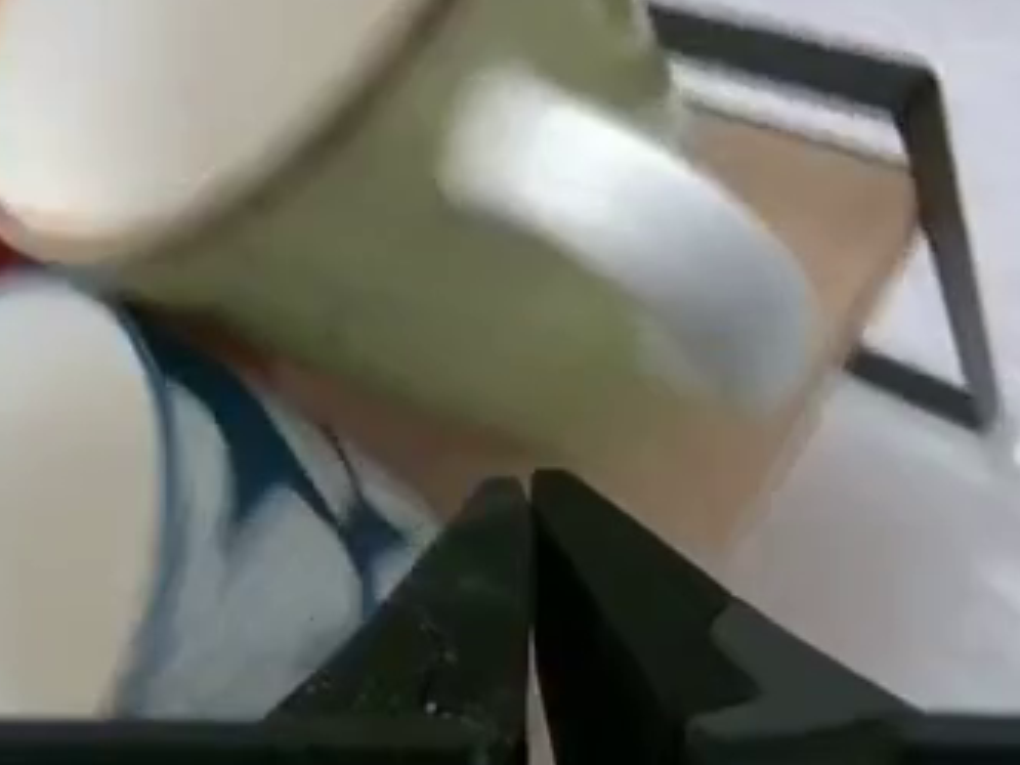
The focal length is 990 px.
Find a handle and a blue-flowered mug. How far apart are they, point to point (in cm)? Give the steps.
Handle: at (557, 170), depth ≈ 10.2 cm
Blue-flowered mug: at (93, 542), depth ≈ 11.3 cm
Difference across the image ≈ 6.6 cm
Depth difference = 11.3 − 10.2 = 1.1 cm
Total distance = √(difference across the image² + depth difference²) = √(6.6² + 1.1²) = 6.7 cm
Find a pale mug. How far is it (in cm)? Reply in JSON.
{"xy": [327, 118], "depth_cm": 9.7}
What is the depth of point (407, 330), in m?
0.127
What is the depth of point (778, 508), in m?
0.320
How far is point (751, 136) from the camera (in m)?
0.203
